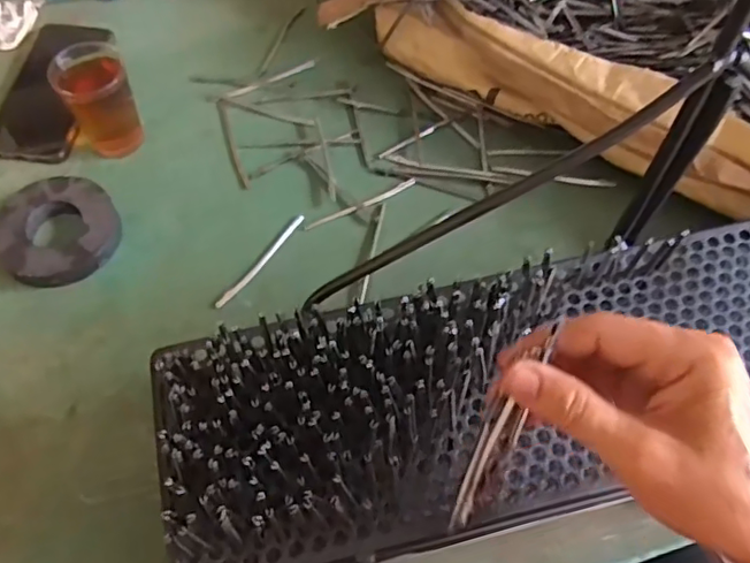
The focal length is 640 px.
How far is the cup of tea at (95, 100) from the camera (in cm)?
54.4
